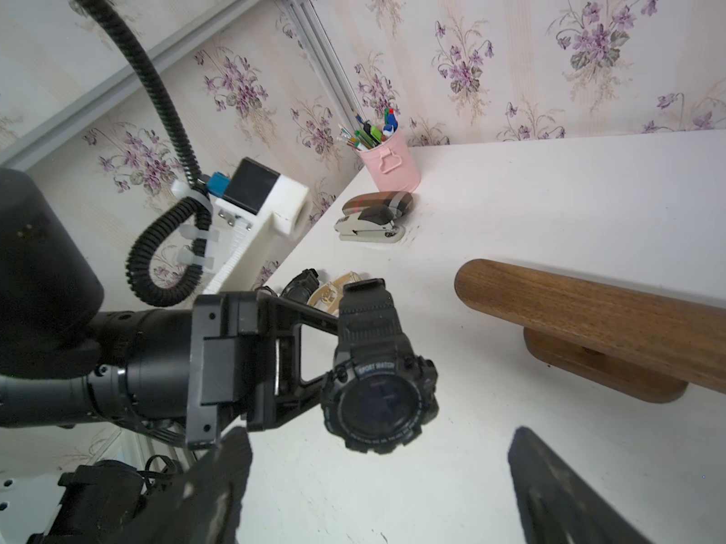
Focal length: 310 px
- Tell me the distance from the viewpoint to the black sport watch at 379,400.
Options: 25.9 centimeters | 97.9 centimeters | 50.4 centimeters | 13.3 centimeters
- 13.3 centimeters
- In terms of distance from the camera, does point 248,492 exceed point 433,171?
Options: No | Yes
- No
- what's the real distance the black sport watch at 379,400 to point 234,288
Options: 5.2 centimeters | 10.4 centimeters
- 10.4 centimeters
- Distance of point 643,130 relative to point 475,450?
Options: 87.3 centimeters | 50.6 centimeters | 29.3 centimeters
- 50.6 centimeters
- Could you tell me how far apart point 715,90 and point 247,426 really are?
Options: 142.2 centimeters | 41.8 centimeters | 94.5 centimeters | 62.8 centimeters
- 62.8 centimeters
